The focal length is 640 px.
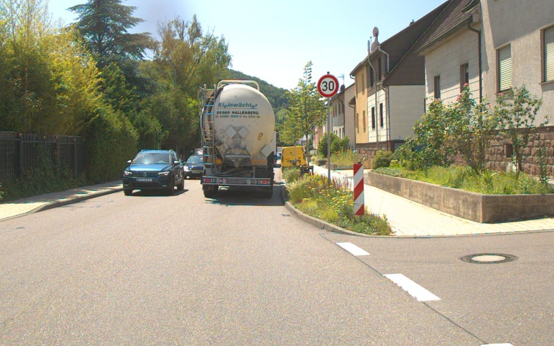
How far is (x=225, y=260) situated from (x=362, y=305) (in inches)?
126

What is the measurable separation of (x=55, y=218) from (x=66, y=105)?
1012cm

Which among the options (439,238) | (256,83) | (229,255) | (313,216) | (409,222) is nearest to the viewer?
(229,255)

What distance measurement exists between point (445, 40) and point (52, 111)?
1496 centimetres

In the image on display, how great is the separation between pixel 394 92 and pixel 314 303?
32.6 meters

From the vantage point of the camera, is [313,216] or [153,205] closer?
[313,216]

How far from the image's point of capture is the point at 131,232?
12713 millimetres

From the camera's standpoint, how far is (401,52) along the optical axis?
1526 inches

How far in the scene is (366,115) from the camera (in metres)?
47.8

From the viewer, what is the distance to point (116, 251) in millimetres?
10119

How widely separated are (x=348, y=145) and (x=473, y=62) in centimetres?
3332

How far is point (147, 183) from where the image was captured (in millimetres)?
23960

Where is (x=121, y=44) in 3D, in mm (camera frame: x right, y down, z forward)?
(-13749, -10840, 55966)

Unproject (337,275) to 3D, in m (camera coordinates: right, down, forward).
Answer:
(0.77, 1.24, 8.10)

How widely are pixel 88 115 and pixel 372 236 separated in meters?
18.9

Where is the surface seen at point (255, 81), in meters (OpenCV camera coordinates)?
(-0.70, -2.92, 21.23)

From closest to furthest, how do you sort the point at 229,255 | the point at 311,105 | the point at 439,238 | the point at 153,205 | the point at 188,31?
1. the point at 229,255
2. the point at 439,238
3. the point at 153,205
4. the point at 311,105
5. the point at 188,31

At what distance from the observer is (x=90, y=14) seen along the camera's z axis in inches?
2348

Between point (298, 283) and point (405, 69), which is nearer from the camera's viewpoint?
point (298, 283)

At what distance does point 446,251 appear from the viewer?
9619mm

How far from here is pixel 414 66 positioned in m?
37.9

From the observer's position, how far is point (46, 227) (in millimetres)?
13901

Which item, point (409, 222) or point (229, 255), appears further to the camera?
point (409, 222)
